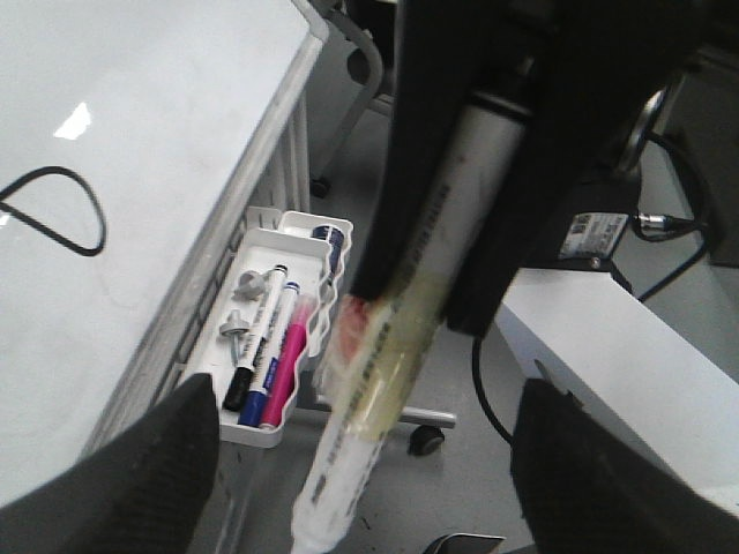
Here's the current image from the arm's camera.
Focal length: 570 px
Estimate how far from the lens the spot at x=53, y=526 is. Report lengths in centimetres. Somewhere near 6.3 centimetres.
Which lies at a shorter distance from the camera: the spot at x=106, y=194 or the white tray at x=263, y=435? The spot at x=106, y=194 is closest.
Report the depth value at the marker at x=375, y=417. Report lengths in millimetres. Approximately 140 millimetres.
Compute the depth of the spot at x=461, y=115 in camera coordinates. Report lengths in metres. Looks like 0.118 metres.
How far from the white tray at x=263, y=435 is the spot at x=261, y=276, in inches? About 5.8 inches apart.
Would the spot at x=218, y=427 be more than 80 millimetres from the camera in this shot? Yes
